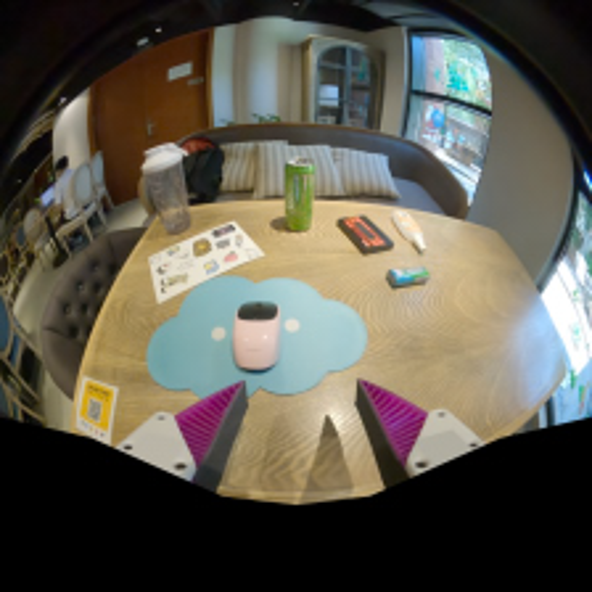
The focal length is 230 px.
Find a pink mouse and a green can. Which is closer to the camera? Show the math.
Pink mouse: pixel (255, 336), depth ≈ 27.3 cm
Green can: pixel (299, 170), depth ≈ 37.6 cm
Compare the depths: 27.3 < 37.6
Answer: pink mouse
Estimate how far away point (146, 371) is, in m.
0.262
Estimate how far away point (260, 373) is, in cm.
27.3
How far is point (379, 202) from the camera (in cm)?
106.9
